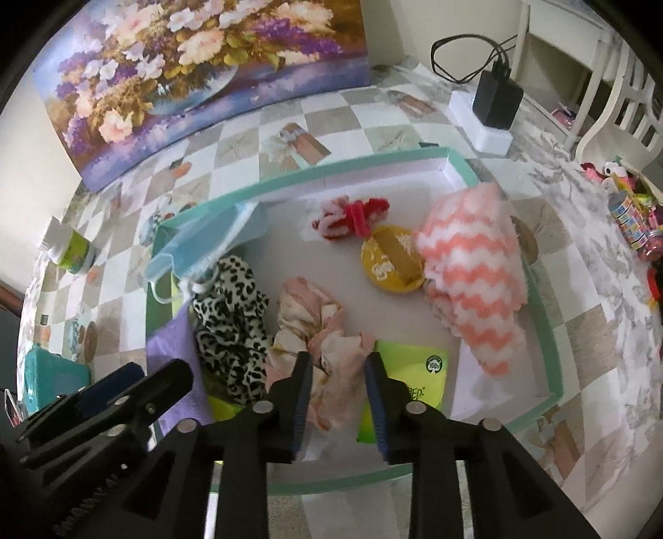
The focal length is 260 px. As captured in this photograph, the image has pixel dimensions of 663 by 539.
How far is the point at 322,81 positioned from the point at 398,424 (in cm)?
43.6

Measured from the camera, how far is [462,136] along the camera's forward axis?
0.247 metres

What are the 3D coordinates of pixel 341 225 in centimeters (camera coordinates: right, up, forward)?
(0.4, 4.9, 18.3)

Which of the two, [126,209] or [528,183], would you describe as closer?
[528,183]

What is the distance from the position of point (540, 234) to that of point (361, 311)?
0.201m

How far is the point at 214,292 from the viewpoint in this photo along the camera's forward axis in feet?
0.482

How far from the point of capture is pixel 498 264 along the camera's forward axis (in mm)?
117

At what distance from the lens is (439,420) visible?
2.72 inches

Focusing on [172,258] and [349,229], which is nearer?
[172,258]

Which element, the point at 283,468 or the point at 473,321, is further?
the point at 283,468

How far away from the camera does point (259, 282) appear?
0.196 meters

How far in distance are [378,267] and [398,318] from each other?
0.039m

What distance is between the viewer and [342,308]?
15.9cm

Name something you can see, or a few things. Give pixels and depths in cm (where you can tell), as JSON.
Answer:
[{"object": "light blue cloth", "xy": [215, 240], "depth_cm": 17.1}, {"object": "pink scrunchie", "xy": [320, 331], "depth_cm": 15.3}, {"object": "shallow teal-rimmed box", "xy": [547, 333], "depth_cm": 13.5}, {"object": "leopard-print scrunchie", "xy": [232, 328], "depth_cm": 15.3}, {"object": "pink-and-white chevron cloth", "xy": [477, 273], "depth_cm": 11.9}, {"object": "red-and-white tie", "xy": [352, 215]}]

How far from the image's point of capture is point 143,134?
284 mm

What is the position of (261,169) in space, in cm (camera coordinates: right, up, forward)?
(-8.2, 13.5, 24.8)

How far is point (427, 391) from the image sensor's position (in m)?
0.135

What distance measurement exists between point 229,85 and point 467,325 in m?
0.438
